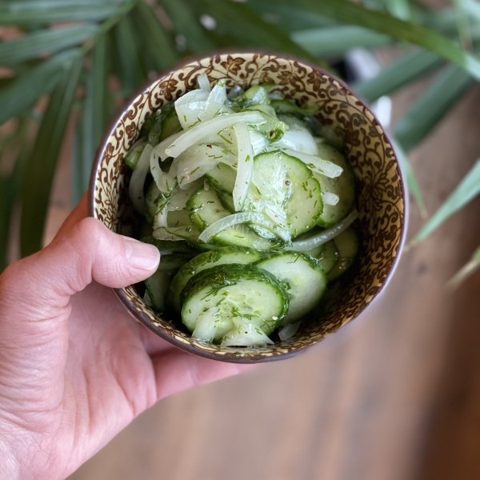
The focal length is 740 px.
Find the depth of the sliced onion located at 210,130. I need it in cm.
28.2 cm

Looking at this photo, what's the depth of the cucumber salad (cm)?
27.8 cm

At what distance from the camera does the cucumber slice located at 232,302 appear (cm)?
27.7 cm

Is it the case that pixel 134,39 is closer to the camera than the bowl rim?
no

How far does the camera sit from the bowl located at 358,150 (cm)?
30.8 cm

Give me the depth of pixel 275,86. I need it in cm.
30.9 cm

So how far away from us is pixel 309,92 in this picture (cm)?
30.7 cm

